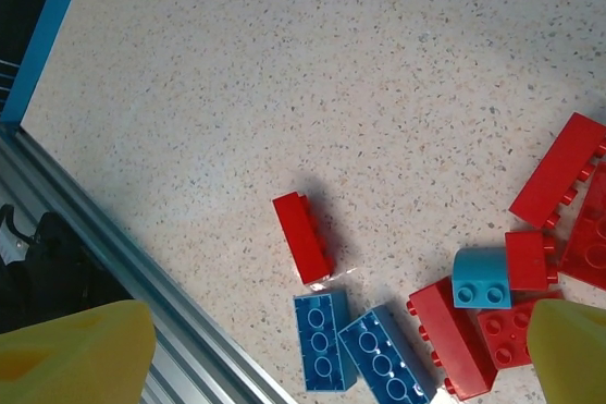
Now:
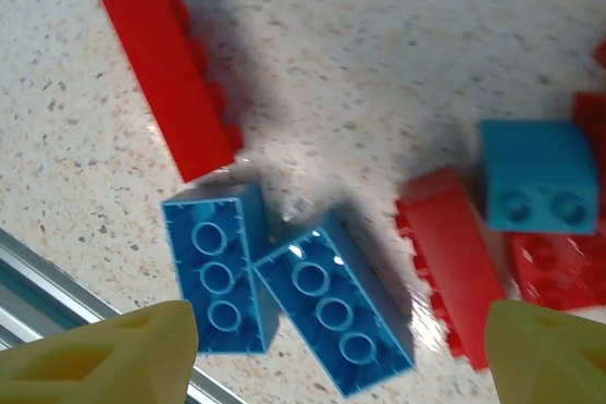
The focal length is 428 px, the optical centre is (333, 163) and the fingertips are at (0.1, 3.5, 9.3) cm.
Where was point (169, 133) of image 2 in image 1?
[298, 261]
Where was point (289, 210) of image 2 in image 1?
[362, 306]
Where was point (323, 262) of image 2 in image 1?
[375, 333]
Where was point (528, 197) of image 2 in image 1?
[472, 288]
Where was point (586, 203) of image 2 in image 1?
[503, 290]
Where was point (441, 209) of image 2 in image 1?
[427, 296]
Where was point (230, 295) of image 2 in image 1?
[327, 354]
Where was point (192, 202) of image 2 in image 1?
[308, 296]
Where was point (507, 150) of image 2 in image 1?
[464, 264]
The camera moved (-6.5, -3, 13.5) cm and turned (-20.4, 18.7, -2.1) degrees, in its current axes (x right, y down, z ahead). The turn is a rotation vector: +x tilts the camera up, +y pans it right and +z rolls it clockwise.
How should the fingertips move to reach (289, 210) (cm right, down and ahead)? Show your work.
In image 1: (362, 306)
Lens distortion: small
With the camera's turn undone = (362, 306) rotated by (20.4, -18.7, 2.1) degrees = (218, 148)
Parallax in x = 218 - 289 = -71 px
Pixels from centre = 218 - 333 = -115 px
Depth = (focal length * move right - pixels from centre * move ahead) / parallax = (428 * (-6.5) - (-115) * 13.5) / (-71) = (-2782 - (-1552.5)) / (-71) = -1229.5 / (-71) = 17.3 cm
Right of the camera = (x - centre x) * depth / focal length = (289 - 333) * 17.3 / 428 = -1.8 cm
Down from the camera = (y - centre y) * depth / focal length = (210 - 163) * 17.3 / 428 = 1.9 cm
Offset = (right, down, depth) - fingertips = (-1.8, 1.9, 17.3) - (0.1, 3.5, 9.3) = (-1.9, -1.6, 8.0) cm
If I closed now, would that point be between the fingertips? no
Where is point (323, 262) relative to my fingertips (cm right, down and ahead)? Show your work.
In image 1: (375, 333)
Lens distortion: small
With the camera's turn undone = (375, 333) rotated by (20.4, -18.7, 2.1) degrees = (231, 172)
Parallax in x = 231 - 323 = -92 px
Pixels from centre = 231 - 333 = -102 px
Depth = (focal length * move right - pixels from centre * move ahead) / parallax = (428 * (-6.5) - (-102) * 13.5) / (-92) = (-2782 - (-1377)) / (-92) = -1405 / (-92) = 15.3 cm
Right of the camera = (x - centre x) * depth / focal length = (323 - 333) * 15.3 / 428 = -0.4 cm
Down from the camera = (y - centre y) * depth / focal length = (262 - 163) * 15.3 / 428 = 3.5 cm
Offset = (right, down, depth) - fingertips = (-0.4, 3.5, 15.3) - (0.1, 3.5, 9.3) = (-0.5, 0.0, 6.0) cm
If I closed now, would that point be between the fingertips? no
